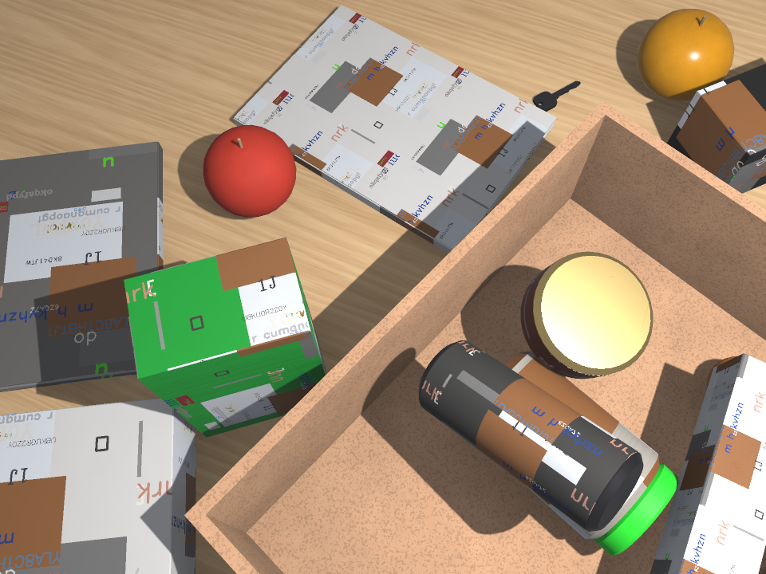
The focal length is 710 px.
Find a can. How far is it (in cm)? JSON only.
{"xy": [586, 316], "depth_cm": 47.2}
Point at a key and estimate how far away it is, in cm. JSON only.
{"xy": [551, 99], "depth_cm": 66.5}
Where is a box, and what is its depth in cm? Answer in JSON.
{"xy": [226, 337], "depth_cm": 41.0}
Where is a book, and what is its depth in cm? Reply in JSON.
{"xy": [75, 261], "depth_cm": 59.7}
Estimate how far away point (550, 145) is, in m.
0.648
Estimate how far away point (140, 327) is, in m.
0.414
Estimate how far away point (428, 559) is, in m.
0.504
